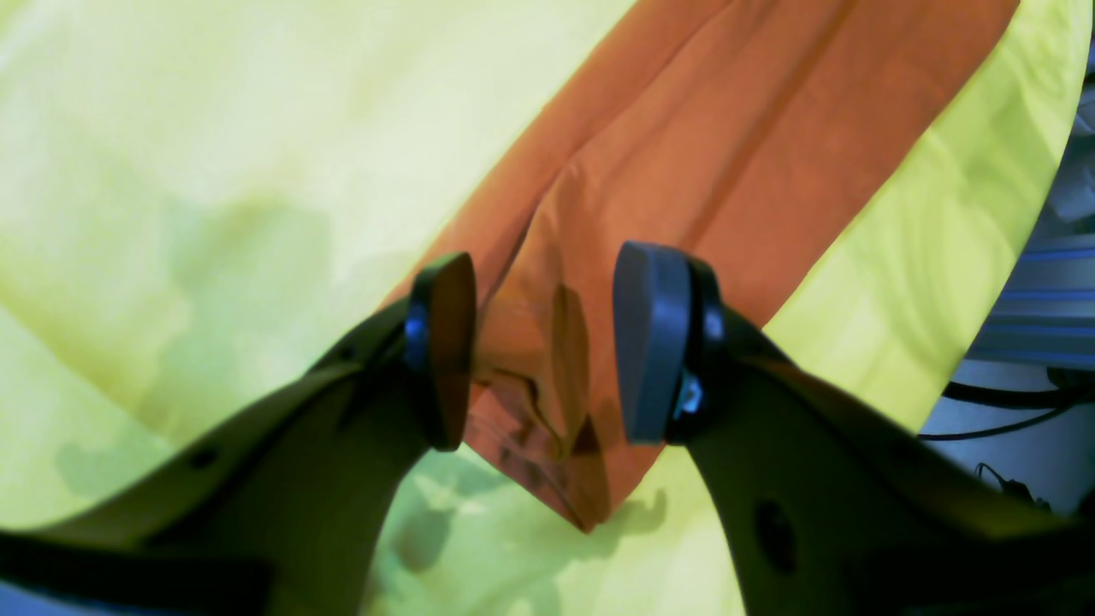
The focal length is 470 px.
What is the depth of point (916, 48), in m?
0.223
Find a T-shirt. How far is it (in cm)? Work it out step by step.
Pixel: (727, 127)
Opposite edges: (570, 81), (806, 274)
Apparent span = sqrt((806 - 570)**2 + (274 - 81)**2) = 305 px
True span ~ 13.1 cm
Depth = focal length * true span / apparent span = 470 * 13.1 / 305 = 20.2 cm
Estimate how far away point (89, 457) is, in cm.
14.0
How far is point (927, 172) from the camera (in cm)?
22.5
